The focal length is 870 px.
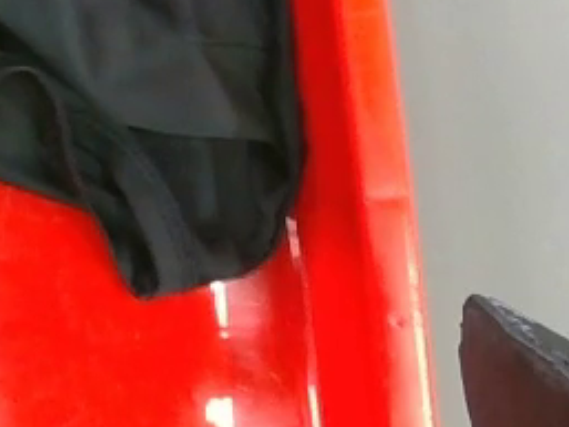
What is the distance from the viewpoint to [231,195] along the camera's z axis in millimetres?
289

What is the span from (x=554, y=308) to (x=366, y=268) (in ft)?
0.36

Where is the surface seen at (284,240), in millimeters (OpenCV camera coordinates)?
(-1, 9, 303)

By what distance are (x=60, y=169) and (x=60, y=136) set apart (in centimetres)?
1.5

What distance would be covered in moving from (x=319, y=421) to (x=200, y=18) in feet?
0.47

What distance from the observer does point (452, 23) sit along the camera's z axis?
314 mm

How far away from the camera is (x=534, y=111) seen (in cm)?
31.6

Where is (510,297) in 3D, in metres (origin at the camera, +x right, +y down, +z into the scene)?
(0.079, 0.030, 0.313)

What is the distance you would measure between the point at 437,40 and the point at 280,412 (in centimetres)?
14.2

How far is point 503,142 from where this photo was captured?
0.32 m

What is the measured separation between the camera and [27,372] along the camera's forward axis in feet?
0.96

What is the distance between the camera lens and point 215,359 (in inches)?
11.74

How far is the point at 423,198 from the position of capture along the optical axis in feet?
1.02

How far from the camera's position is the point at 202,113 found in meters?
0.29

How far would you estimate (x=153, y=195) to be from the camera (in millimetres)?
279

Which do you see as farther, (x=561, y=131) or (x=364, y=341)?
(x=561, y=131)

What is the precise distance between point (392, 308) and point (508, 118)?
0.11m

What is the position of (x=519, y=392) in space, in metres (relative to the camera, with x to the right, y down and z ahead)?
(0.032, 0.025, 0.124)

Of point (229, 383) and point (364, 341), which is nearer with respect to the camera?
point (364, 341)

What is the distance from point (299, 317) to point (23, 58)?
127 millimetres
